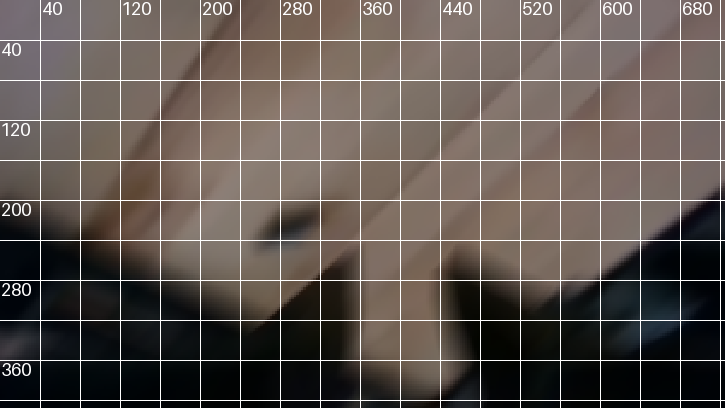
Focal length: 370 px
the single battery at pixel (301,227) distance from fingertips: 13.5 cm
